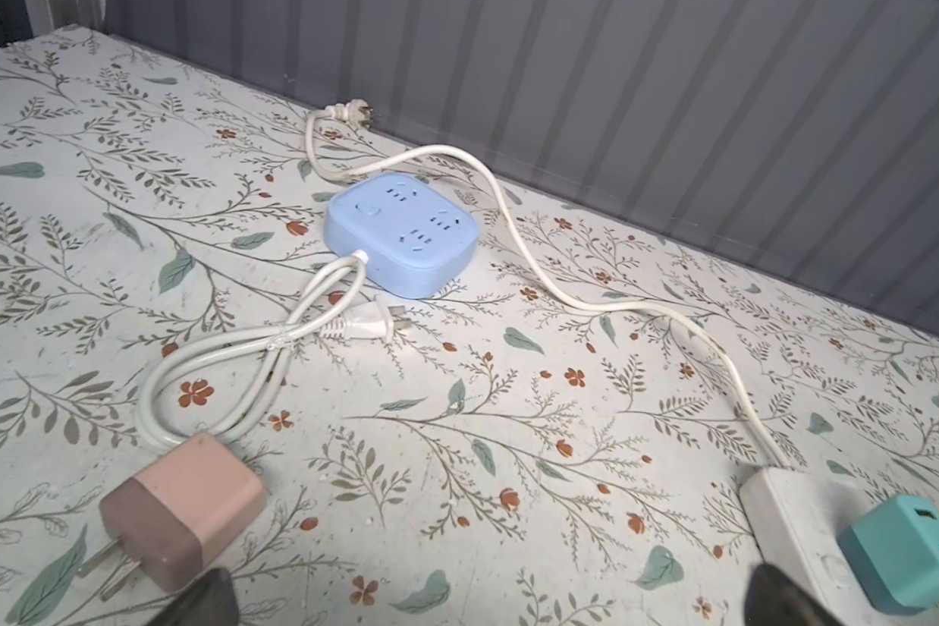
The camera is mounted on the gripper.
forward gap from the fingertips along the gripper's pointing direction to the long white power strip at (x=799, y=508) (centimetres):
15.7
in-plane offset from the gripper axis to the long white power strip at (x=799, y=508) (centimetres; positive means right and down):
[18.7, 14.9]
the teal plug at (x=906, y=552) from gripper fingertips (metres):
0.275
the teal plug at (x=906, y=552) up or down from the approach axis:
down
